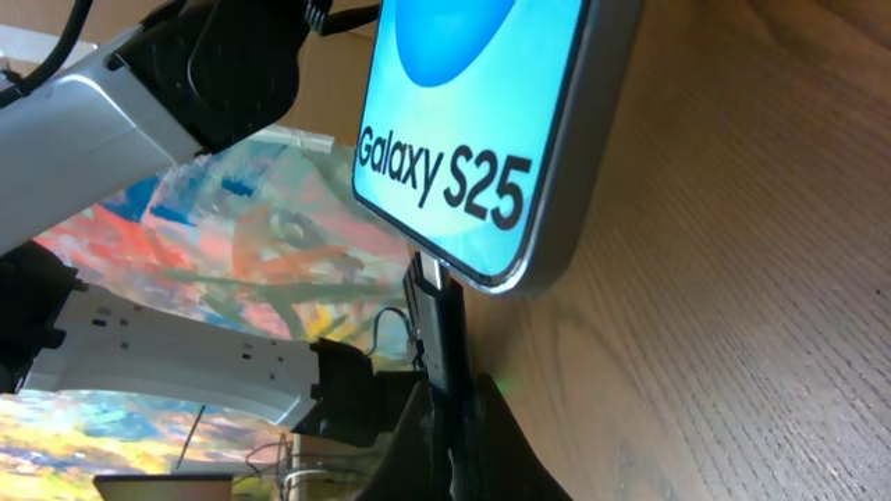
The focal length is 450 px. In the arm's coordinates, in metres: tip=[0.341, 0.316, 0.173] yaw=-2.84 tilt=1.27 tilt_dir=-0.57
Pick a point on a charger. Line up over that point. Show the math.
Charger: pixel (435, 313)
Spot straight below the gripper: (884, 426)
Error right in the picture ≈ 0.018 m (as if seen from straight overhead; perspective puts the point's pixel left of the landing spot)
Error up in the picture ≈ 0.016 m
Picture right, in the arm's axes = (cos(yaw), sin(yaw)) = (cos(-2.84), sin(-2.84)) = (-0.955, -0.297)
Picture up, in the arm's axes = (-sin(yaw), cos(yaw)) = (0.297, -0.955)
Move = error right × picture right + error up × picture up = 0.018 × (-0.955, -0.297) + 0.016 × (0.297, -0.955) = (-0.012, -0.021) m
Target = tip + move = (0.341, 0.316) + (-0.012, -0.021) = (0.329, 0.295) m
Length of the move = √((-0.012)² + (-0.021)²) = 0.024 m
Already lined up (within 0.02 m)? 0.024 ≥ 0.02, so no
